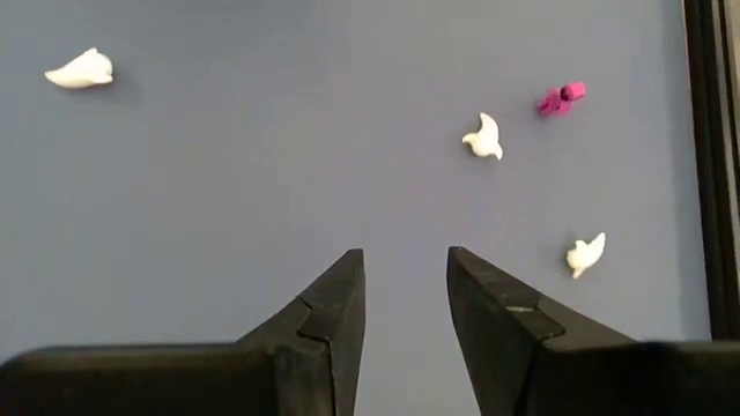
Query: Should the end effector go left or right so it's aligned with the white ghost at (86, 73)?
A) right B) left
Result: B) left
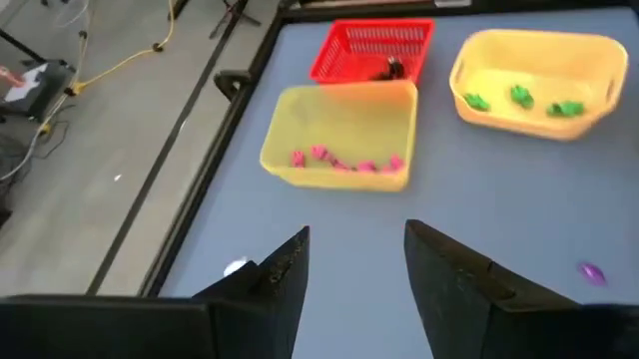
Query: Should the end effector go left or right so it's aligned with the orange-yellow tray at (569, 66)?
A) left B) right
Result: B) right
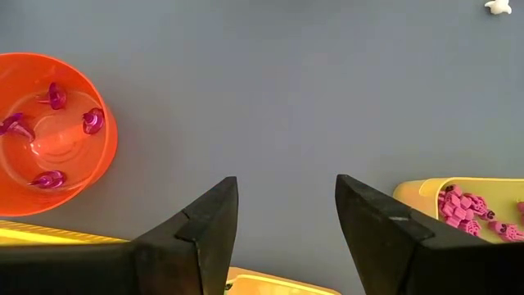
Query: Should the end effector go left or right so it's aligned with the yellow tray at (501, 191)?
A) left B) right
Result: B) right
